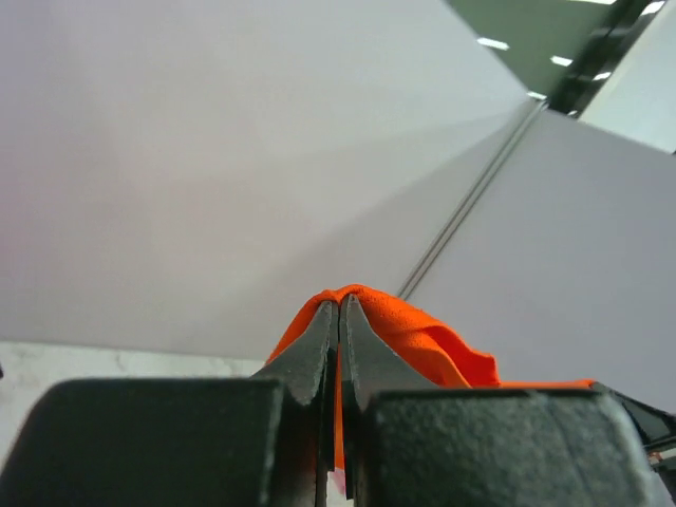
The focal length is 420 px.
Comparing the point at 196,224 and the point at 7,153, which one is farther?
the point at 196,224

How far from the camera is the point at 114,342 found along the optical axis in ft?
2.83

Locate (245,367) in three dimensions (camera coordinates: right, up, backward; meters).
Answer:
(-0.250, -0.285, -1.049)

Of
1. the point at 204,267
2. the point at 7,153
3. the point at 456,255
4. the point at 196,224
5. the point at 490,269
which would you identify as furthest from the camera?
the point at 456,255

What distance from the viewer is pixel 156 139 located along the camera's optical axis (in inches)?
27.01

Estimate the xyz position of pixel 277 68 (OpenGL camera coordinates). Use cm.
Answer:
(-11.5, 32.3, -71.0)

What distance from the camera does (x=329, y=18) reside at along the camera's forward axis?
70.4 centimetres

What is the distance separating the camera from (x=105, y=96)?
61.8 centimetres

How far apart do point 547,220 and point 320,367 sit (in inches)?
40.55

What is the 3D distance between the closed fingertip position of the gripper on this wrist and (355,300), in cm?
1.1

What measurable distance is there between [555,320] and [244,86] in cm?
79.9

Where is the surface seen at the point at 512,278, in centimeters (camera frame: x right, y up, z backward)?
(41.0, -5.7, -100.1)

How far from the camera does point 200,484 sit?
29 mm

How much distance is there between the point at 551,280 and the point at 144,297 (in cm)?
88.9

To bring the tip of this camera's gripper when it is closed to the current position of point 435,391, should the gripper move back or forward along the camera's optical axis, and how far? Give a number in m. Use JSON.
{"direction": "back", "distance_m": 0.116}

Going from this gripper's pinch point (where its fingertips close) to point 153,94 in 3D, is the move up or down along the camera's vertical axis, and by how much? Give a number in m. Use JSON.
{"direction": "up", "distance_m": 0.272}

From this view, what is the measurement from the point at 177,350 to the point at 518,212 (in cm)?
88.9

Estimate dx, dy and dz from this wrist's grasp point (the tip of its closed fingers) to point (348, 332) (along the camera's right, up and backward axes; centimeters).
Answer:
(0.3, -0.1, 4.2)

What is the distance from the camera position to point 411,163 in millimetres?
970

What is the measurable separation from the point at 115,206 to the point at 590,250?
96.2 centimetres

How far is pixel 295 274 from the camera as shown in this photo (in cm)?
99.2

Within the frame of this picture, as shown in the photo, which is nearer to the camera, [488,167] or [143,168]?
[143,168]

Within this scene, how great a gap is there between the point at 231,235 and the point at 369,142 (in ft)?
1.15

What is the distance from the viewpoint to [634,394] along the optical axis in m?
0.78

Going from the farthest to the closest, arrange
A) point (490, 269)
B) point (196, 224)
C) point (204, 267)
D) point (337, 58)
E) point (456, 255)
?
point (456, 255)
point (490, 269)
point (204, 267)
point (196, 224)
point (337, 58)

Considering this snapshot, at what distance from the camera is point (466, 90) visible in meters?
0.93

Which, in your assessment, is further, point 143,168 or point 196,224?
point 196,224
